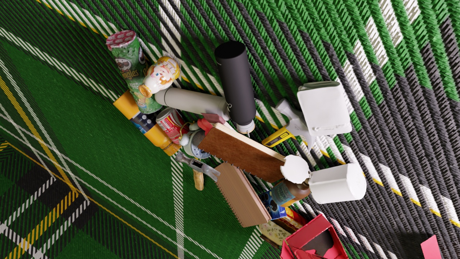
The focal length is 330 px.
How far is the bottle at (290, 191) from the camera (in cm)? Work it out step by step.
Edges: (274, 202), (308, 184)
True span across the view ~ 9.5 cm
Apparent span = sqrt((308 - 274)**2 + (202 - 184)**2) = 38 px
Depth = focal length * true span / apparent span = 330 * 9.5 / 38 = 82.5 cm
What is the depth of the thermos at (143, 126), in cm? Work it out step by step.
Edges: (120, 96), (173, 154)
True span across the view ~ 24.1 cm
Apparent span = sqrt((173 - 120)**2 + (154 - 96)**2) = 79 px
Depth = focal length * true span / apparent span = 330 * 24.1 / 79 = 100.7 cm
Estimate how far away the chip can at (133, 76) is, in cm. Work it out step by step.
Edges: (118, 31), (155, 112)
True span across the view ~ 22.7 cm
Apparent span = sqrt((155 - 118)**2 + (112 - 31)**2) = 89 px
Depth = focal length * true span / apparent span = 330 * 22.7 / 89 = 84.2 cm
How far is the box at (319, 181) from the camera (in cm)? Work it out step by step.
Edges: (280, 172), (366, 183)
True span across the view ~ 18.6 cm
Apparent span = sqrt((366 - 280)**2 + (183 - 172)**2) = 87 px
Depth = focal length * true span / apparent span = 330 * 18.6 / 87 = 70.6 cm
